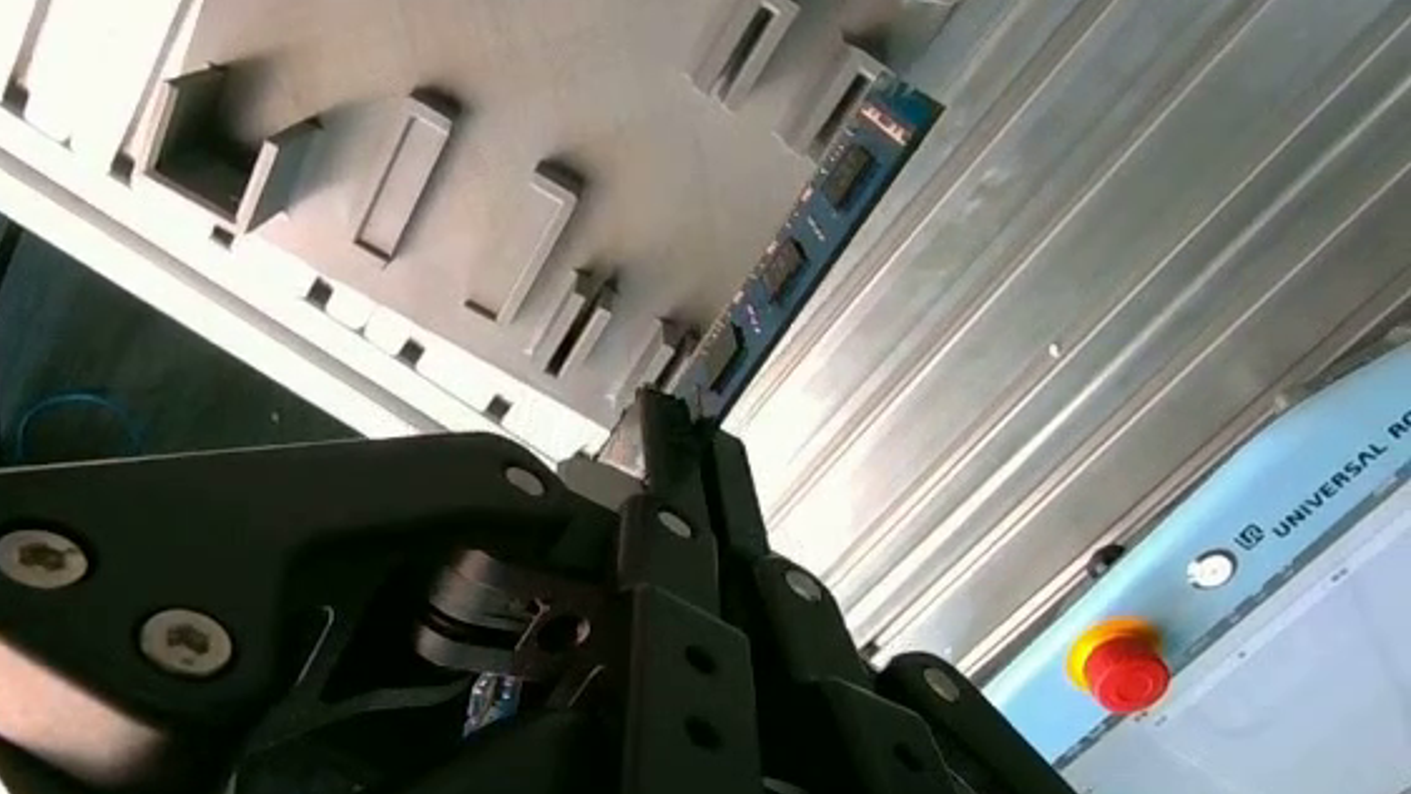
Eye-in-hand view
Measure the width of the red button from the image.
2.7 cm

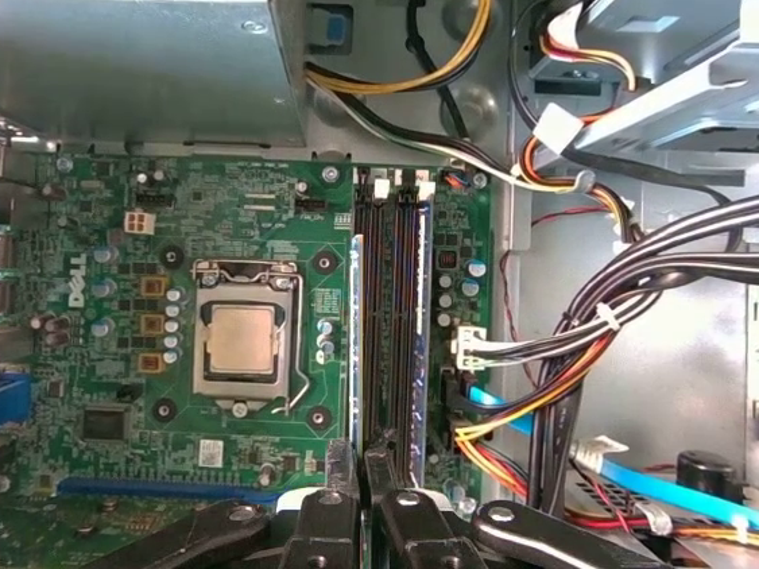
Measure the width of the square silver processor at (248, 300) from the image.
5.0 cm

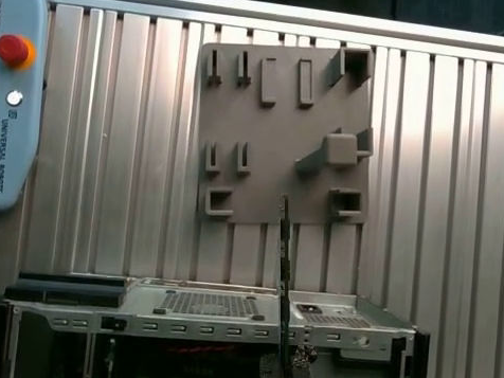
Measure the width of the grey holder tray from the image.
20.3 cm

